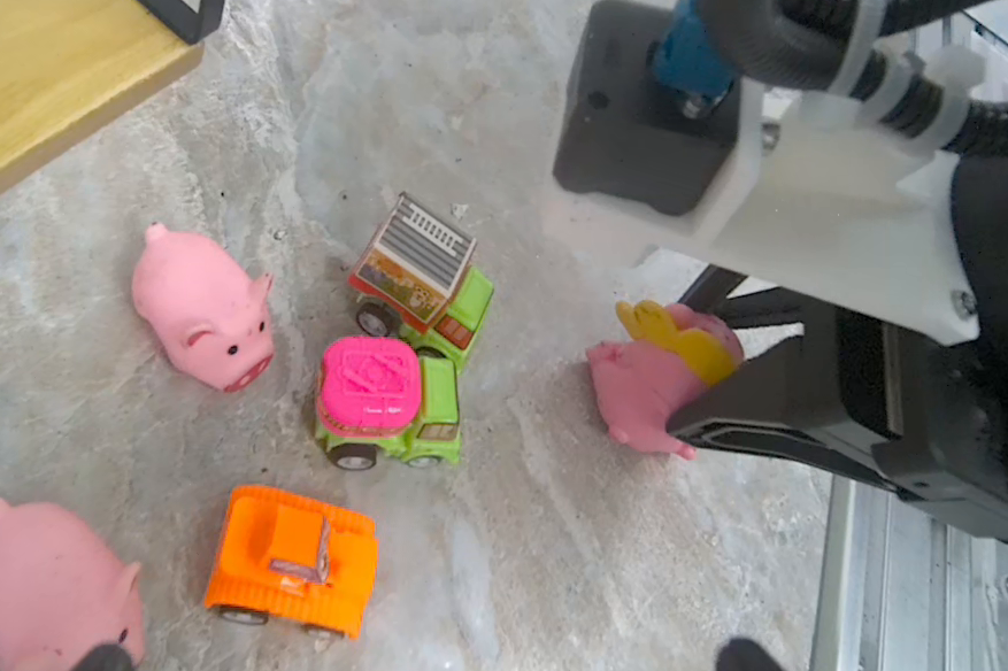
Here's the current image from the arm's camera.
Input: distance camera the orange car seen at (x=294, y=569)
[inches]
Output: 7.5 in
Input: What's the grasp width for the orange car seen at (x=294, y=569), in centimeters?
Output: 4.0 cm
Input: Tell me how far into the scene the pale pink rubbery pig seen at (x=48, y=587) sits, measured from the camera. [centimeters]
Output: 17.3 cm
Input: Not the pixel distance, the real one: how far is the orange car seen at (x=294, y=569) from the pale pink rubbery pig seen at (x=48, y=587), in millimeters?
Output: 55 mm
